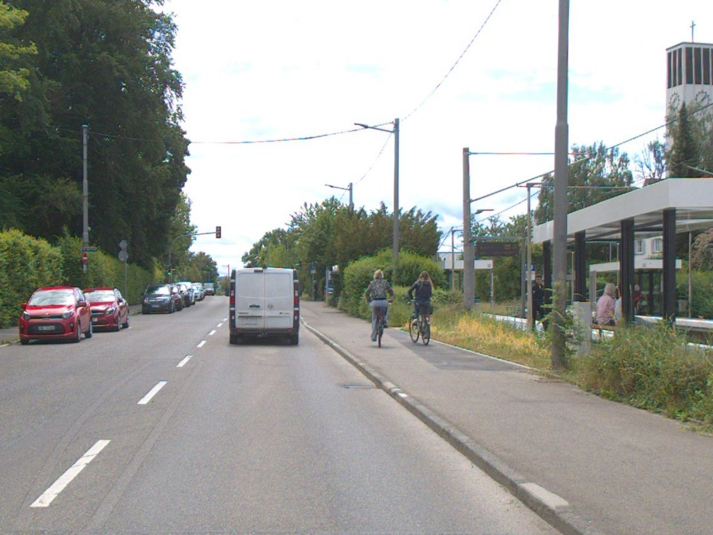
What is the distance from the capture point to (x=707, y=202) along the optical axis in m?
15.4

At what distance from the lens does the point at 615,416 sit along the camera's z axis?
1208cm

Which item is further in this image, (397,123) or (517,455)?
(397,123)

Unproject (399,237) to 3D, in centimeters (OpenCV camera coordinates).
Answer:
(204, -139, 4897)

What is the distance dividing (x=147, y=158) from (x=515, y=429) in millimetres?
58854

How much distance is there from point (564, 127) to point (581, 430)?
8042mm

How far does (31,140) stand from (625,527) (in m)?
60.3

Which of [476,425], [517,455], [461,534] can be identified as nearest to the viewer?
[461,534]

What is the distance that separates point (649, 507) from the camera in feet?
22.6

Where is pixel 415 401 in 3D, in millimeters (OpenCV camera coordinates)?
(764, 1667, 13143)

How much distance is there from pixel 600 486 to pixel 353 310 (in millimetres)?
44868

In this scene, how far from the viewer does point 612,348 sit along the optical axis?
47.1 feet

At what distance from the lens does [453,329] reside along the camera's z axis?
32548mm

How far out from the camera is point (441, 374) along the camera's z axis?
17.4 metres

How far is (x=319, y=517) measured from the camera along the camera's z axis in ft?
22.4

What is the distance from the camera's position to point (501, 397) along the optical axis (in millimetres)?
14008

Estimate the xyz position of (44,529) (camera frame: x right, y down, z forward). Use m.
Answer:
(-2.02, 1.62, 6.37)

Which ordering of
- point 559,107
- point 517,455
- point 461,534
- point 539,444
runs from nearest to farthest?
1. point 461,534
2. point 517,455
3. point 539,444
4. point 559,107

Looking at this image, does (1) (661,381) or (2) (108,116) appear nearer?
(1) (661,381)

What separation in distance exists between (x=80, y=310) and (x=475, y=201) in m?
16.2

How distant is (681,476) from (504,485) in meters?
1.39

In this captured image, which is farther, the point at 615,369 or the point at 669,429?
the point at 615,369

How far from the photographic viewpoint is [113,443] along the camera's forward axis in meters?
9.79
